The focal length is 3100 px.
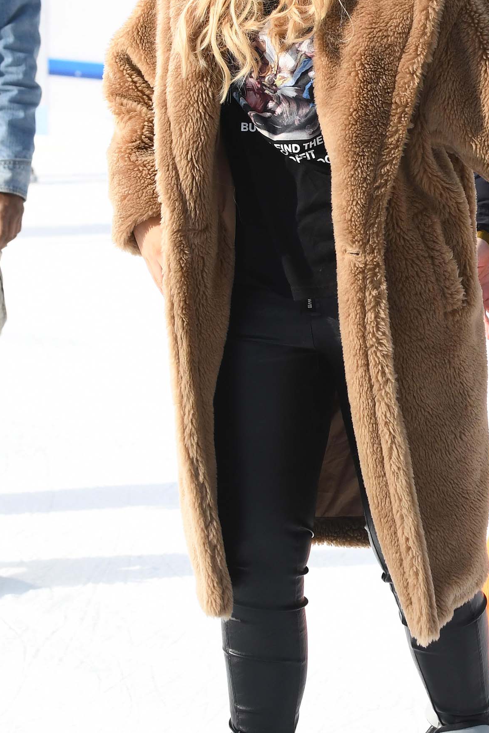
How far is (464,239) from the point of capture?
4.09 meters

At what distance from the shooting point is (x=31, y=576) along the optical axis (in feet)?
22.6

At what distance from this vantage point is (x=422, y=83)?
3884 millimetres

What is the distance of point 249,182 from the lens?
415 centimetres

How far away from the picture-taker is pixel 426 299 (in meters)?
4.02

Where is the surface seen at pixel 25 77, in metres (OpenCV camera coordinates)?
(-0.47, -0.62, 6.60)

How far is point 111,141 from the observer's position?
443 centimetres

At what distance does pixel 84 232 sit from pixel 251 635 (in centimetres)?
1018

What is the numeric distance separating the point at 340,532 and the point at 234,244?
56 centimetres

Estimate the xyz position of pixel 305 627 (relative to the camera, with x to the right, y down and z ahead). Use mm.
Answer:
(85, 364, 4338)

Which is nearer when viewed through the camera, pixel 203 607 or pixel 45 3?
pixel 203 607

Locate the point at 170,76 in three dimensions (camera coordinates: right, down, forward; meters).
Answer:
(-0.10, -0.38, 4.05)

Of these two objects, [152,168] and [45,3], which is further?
[45,3]

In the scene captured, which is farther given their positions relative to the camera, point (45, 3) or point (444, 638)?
point (45, 3)

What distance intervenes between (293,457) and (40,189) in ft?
39.9

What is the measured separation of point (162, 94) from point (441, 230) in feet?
1.37

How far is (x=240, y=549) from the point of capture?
13.8ft

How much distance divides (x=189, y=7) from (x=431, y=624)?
34.3 inches

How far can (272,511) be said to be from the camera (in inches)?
165

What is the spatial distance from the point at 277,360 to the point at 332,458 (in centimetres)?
31

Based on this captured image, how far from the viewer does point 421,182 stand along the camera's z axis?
4003mm
